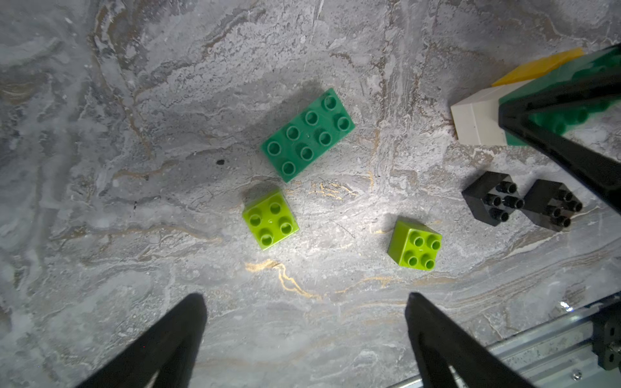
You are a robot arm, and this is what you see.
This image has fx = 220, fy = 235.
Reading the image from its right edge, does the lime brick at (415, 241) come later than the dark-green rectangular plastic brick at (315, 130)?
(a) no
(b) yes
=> a
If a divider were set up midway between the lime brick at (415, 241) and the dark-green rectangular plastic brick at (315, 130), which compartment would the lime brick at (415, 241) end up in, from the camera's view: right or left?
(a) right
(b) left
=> a
